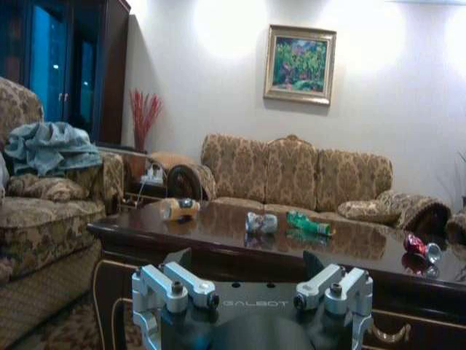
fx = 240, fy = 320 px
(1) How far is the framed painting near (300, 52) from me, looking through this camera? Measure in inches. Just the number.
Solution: 111.5
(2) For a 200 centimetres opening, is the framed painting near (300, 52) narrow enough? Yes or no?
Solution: yes
